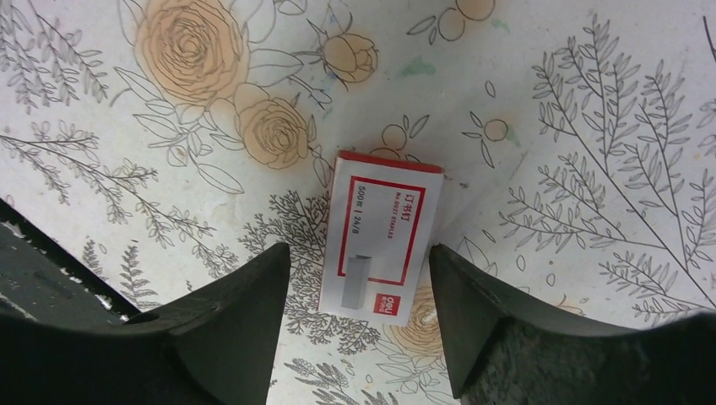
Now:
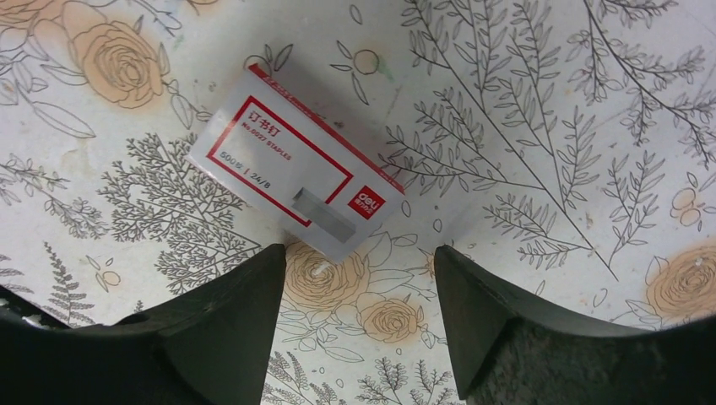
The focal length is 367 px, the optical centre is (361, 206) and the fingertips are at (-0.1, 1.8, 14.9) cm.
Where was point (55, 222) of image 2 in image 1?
[198, 264]
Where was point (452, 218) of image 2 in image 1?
[566, 274]
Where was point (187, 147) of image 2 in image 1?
[322, 202]
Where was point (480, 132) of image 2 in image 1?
[602, 194]
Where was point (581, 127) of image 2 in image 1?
[710, 190]
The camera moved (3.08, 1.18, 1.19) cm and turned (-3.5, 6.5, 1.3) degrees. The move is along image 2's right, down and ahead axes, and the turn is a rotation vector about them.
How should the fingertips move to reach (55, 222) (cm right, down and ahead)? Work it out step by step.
Match in image 1: (198, 264)
Lens distortion: small
With the camera's turn undone = (198, 264) rotated by (3.5, -6.5, -1.3) degrees = (148, 248)
Shift in x = 148 − 55 = 93 px
Pixels from centre = 148 − 361 = -213 px
Depth = (focal length × move right − pixels from centre × move ahead) ÷ shift = (367 × 3.08 − (-213) × 1.19) ÷ 93 = (1130.36 − (-253.47)) ÷ 93 = 1383.83 ÷ 93 = 14.9 cm
Right of the camera ≈ -12.7 cm
Down from the camera ≈ 0.6 cm
From the fingertips = (right, down, depth) − fingertips = (-12.7, 0.6, 14.9) − (-0.1, 1.8, 14.9) = (-12.6, -1.2, 0.0) cm
Is that point where the fingertips would close? no
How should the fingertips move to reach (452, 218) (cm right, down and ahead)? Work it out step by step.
Match in image 1: (566, 274)
Lens distortion: small
With the camera's turn undone = (566, 274) rotated by (3.5, -6.5, -1.3) degrees = (514, 244)
Shift in x = 514 − 452 = 62 px
Pixels from centre = 514 − 361 = 153 px
Depth = (focal length × move right − pixels from centre × move ahead) ÷ shift = (367 × 3.08 − 153 × 1.19) ÷ 62 = (1130.36 − 182.07) ÷ 62 = 948.29 ÷ 62 = 15.3 cm
Right of the camera = (x − centre x) × depth ÷ focal length = (452 − 361) × 15.3 ÷ 367 = 3.8 cm
Down from the camera = (y − centre y) × depth ÷ focal length = (218 − 206) × 15.3 ÷ 367 = 0.5 cm
From the fingertips = (right, down, depth) − fingertips = (3.8, 0.5, 15.3) − (-0.1, 1.8, 14.9) = (3.9, -1.3, 0.4) cm
Is that point where the fingertips would close? maybe
